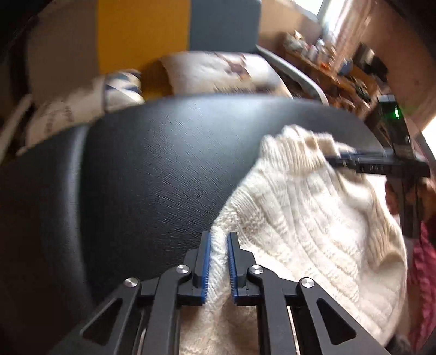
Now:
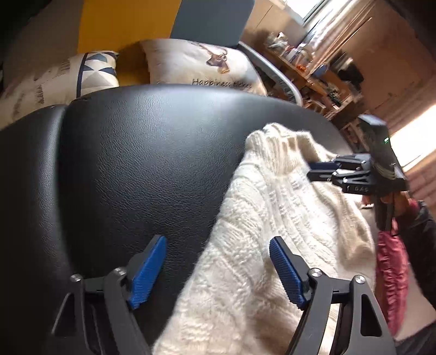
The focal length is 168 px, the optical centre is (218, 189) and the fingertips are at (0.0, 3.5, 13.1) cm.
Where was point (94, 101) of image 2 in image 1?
[115, 118]
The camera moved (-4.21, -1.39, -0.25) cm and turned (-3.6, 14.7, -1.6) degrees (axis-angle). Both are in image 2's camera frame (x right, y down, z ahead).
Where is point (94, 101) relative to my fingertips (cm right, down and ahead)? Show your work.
Same point in image 1: (115, 118)
Lens distortion: noticeable, but triangulation still works here
With the camera's turn undone = (115, 118) rotated by (3.6, -14.7, 1.6) degrees = (40, 82)
Disparity in x = 40 - 94 = -54 px
Pixels from centre = 40 - 218 = -178 px
Depth = (focal length * move right - pixels from centre * move ahead) / disparity = (168 * (-4.21) - (-178) * (-0.25)) / (-54) = (-707.28 - 44.5) / (-54) = -751.78 / (-54) = 13.9 cm
Right of the camera: about -14.9 cm
Down from the camera: about -10.6 cm
Offset = (right, down, depth) - fingertips = (-14.9, -10.6, 13.9) - (0.0, 3.5, 13.1) = (-14.9, -14.1, 0.8) cm
Is that point where the fingertips would close? no
